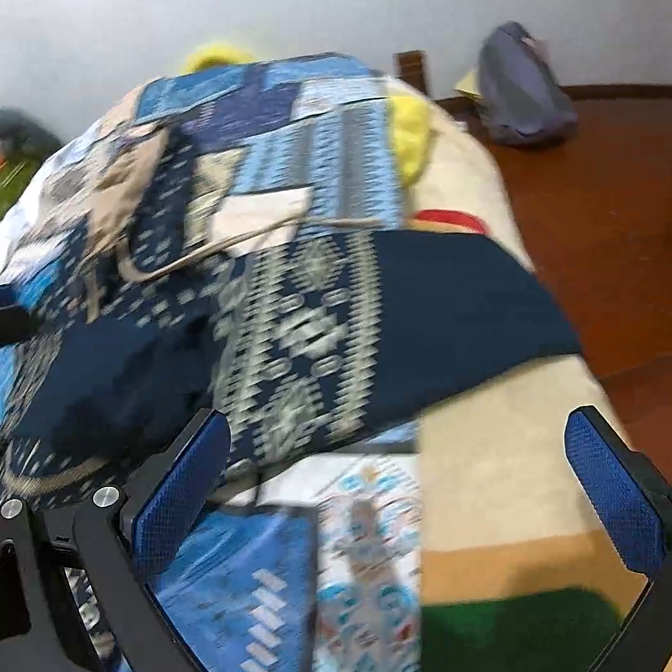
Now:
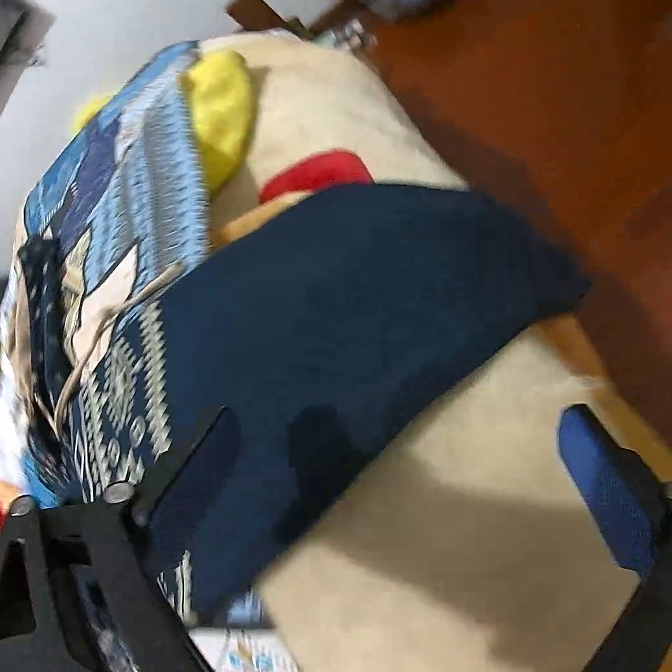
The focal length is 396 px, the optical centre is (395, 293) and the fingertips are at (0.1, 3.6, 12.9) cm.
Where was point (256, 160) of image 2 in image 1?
[420, 191]
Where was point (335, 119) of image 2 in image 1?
[479, 195]
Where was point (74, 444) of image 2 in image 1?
[227, 283]
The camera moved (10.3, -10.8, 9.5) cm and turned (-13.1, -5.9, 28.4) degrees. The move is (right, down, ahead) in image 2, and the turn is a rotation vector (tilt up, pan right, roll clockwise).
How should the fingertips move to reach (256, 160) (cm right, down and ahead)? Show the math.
In image 1: (420, 191)
Lens distortion: too large to triangulate
Depth ≈ 29.9 cm
Right of the camera ≈ -11.4 cm
Down from the camera ≈ -10.9 cm
Offset = (right, down, depth) − fingertips = (-11.4, -10.9, 29.9) − (0.1, 3.6, 12.9) = (-11.5, -14.5, 17.0) cm
Is that point where the fingertips would close? no
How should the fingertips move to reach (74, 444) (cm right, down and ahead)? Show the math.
In image 1: (227, 283)
Lens distortion: too large to triangulate
Depth ≈ 17.2 cm
Right of the camera ≈ -20.0 cm
Down from the camera ≈ 9.4 cm
Offset = (right, down, depth) − fingertips = (-20.0, 9.4, 17.2) − (0.1, 3.6, 12.9) = (-20.1, 5.8, 4.3) cm
Is that point where the fingertips would close? no
